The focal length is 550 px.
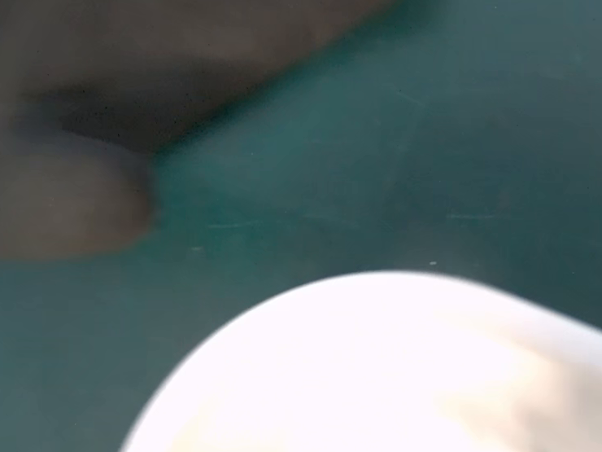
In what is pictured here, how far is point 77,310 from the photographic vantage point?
0.184 metres

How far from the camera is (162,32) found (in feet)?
0.534

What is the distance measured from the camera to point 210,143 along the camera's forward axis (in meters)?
0.173

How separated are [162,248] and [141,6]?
0.059m

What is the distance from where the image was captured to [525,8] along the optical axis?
14.2cm

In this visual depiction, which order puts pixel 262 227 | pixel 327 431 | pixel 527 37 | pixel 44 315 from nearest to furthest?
pixel 327 431
pixel 527 37
pixel 262 227
pixel 44 315

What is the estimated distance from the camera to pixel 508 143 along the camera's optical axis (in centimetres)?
13.8

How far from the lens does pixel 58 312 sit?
0.187 m

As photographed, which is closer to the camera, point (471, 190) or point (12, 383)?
point (471, 190)

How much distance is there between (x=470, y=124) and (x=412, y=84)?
0.063 ft

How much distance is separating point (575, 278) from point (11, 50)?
162mm

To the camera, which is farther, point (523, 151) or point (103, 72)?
point (103, 72)

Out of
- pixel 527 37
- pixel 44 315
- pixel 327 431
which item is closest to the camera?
pixel 327 431

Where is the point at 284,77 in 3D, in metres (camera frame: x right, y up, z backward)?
(-0.002, 0.038, -0.167)

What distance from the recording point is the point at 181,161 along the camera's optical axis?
0.579ft

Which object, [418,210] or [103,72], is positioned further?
[103,72]

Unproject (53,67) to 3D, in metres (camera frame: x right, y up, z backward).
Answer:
(-0.062, 0.037, -0.171)

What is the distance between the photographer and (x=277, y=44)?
0.505ft

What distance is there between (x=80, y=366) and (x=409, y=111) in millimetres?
121

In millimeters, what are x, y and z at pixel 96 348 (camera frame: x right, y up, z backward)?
(-59, -36, -180)

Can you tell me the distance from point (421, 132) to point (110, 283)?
0.102 m

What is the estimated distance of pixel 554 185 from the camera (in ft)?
0.432
